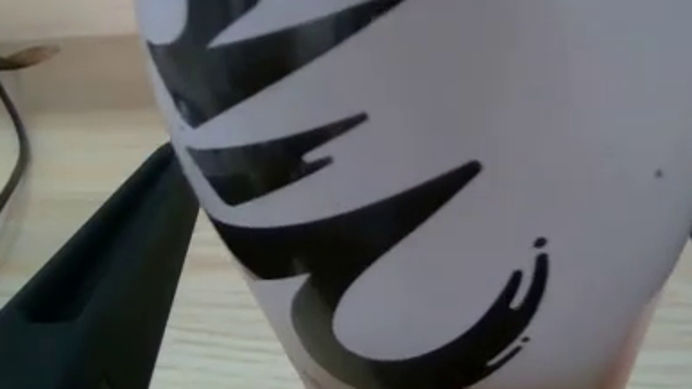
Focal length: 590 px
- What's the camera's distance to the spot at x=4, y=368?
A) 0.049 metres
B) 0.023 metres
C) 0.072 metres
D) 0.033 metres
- C
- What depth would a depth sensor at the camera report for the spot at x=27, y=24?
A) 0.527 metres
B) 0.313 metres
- A
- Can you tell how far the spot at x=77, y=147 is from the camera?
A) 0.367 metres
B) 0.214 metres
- A
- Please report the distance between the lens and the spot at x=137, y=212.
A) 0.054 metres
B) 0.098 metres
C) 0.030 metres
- B
